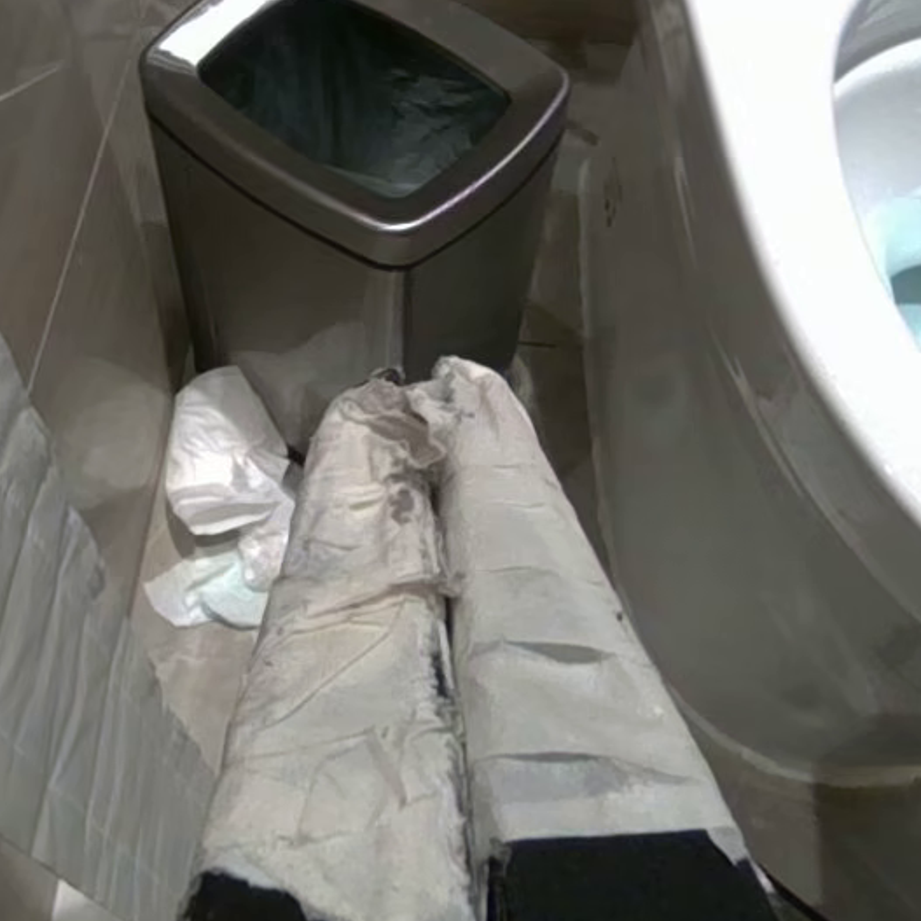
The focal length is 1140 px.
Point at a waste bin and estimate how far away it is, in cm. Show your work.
Position in the image: (350, 107)
Endpoints: (170, 221), (557, 143)
Apparent span = sqrt((557 - 170)**2 + (221 - 143)**2) = 395 px
Real span ~ 24.0 cm
Depth = focal length * real span / apparent span = 1140 * 24.0 / 395 = 69.3 cm
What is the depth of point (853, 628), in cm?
46.8
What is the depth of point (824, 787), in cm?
73.2
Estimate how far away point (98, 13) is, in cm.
63.8
